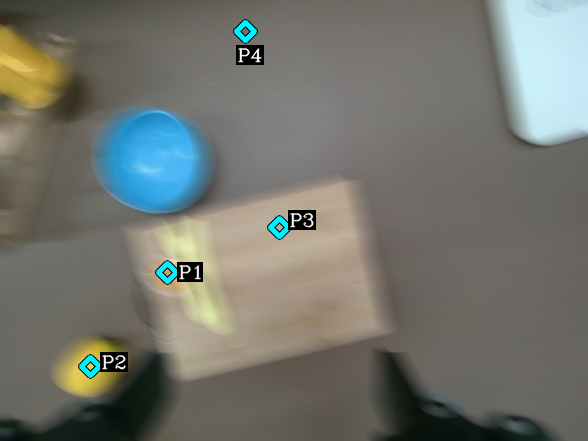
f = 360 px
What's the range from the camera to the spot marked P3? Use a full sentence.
In camera coordinates, the spot marked P3 has a depth of 20.3 inches.
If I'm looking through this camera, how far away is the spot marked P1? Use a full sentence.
The image puts the spot marked P1 at a depth of 20.3 inches.
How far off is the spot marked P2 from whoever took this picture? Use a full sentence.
The estimated depth of the spot marked P2 from the camera is 19.4 inches.
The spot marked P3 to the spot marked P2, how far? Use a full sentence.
The segment joining the spot marked P3 and the spot marked P2 has a length of 12.9 inches.
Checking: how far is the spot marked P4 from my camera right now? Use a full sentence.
In camera coordinates, the spot marked P4 has a depth of 19.9 inches.
